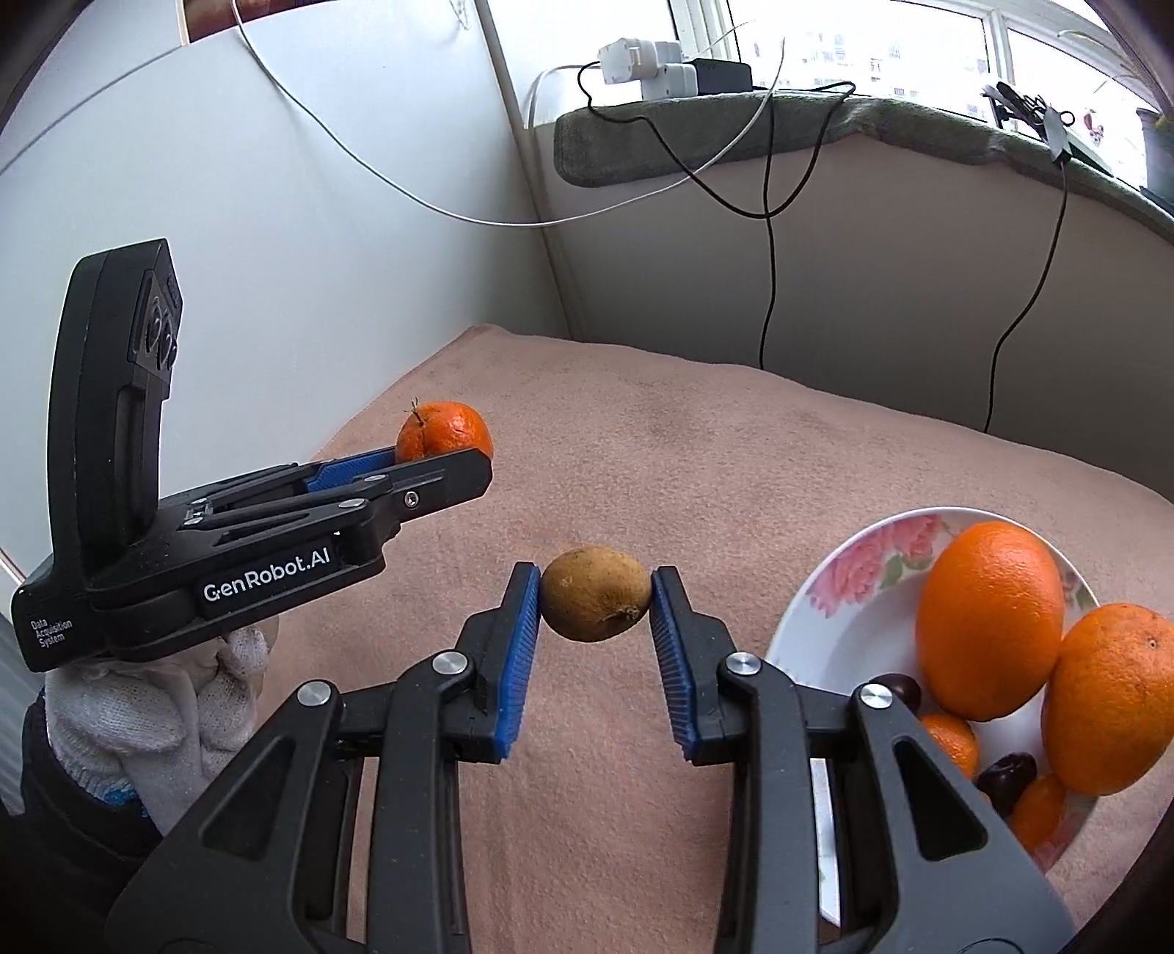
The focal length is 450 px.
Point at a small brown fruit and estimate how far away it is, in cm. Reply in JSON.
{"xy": [596, 591], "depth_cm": 10.5}
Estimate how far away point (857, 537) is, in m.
0.157
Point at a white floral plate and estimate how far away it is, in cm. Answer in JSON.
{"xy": [845, 630], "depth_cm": 14.7}
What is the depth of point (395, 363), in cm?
37.9
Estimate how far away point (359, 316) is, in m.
0.334
